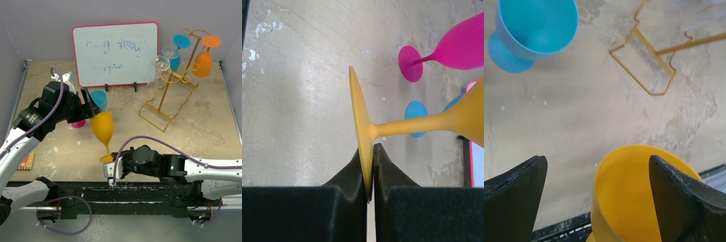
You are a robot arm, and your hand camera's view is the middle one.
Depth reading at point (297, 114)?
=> Approximately 293 millimeters.
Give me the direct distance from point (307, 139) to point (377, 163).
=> Approximately 211 millimeters.
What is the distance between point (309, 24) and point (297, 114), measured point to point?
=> Approximately 130 millimeters.
